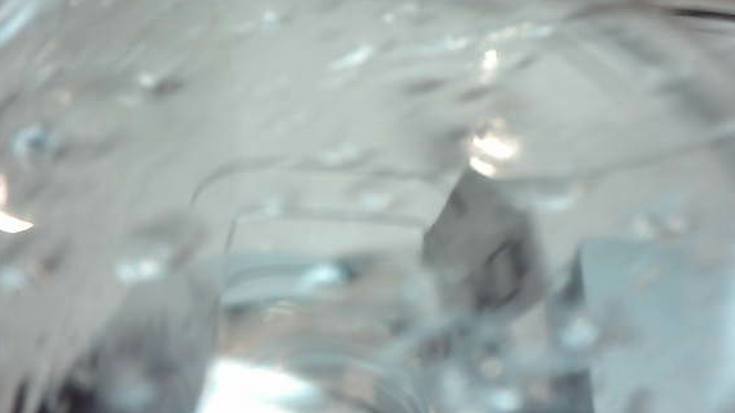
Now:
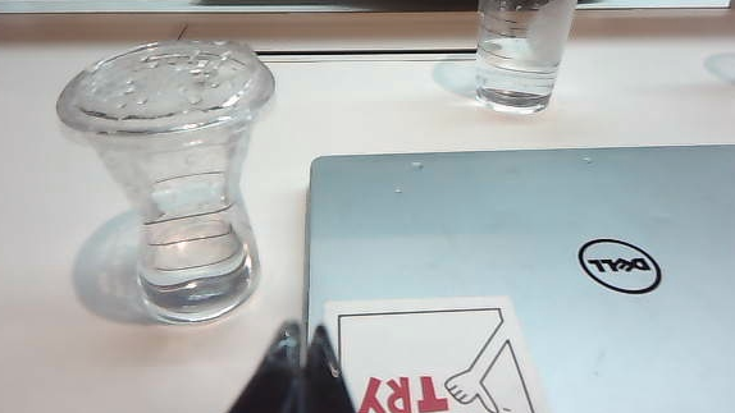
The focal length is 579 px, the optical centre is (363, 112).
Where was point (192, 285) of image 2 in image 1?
out of view
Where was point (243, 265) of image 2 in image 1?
out of view
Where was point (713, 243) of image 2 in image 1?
out of view
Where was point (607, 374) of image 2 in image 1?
out of view
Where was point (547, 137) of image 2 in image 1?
out of view
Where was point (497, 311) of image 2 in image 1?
out of view
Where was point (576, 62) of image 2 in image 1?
out of view
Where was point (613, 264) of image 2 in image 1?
out of view
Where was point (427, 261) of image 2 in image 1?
out of view
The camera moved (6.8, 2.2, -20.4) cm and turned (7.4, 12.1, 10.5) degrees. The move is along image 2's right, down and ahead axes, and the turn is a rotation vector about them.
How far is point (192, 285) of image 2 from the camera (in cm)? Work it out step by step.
In image 1: out of view, so can't triangulate
Estimated depth ≈ 28.6 cm
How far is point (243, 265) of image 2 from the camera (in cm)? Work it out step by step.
In image 1: out of view, so can't triangulate
Estimated depth ≈ 31.1 cm
